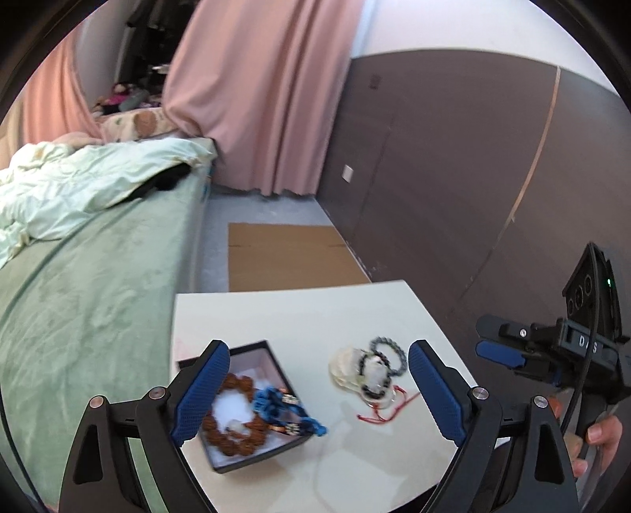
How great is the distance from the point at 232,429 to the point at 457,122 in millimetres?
1010

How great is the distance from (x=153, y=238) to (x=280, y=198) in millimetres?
1428

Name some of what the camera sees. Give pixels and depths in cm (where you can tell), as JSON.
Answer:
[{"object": "white table", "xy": [276, 312], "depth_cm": 36.4}, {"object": "dark bead bracelet", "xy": [375, 379]}, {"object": "brown bead bracelet", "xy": [233, 414]}, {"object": "bed", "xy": [87, 300]}, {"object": "blue knotted bracelet", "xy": [284, 410]}, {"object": "red cord", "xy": [387, 410]}]

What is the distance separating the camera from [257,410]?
0.219 meters

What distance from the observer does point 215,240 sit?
1.198 m

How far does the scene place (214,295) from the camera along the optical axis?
0.355 m

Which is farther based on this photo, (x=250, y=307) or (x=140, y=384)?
(x=250, y=307)

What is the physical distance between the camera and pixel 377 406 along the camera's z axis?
273mm

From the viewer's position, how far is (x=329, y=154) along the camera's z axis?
1.616 meters

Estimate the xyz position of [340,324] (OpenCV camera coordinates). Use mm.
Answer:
(37, 78, 373)

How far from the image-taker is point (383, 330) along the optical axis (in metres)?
0.379

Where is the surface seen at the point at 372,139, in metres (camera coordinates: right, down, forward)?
(0.295, -0.718, 1.126)

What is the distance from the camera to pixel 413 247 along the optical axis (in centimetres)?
92.5

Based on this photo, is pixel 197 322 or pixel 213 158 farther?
pixel 213 158

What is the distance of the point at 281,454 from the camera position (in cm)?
20.6

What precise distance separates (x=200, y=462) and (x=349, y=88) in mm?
1850

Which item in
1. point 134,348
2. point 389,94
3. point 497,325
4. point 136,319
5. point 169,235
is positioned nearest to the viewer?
point 497,325

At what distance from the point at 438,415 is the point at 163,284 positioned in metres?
0.414
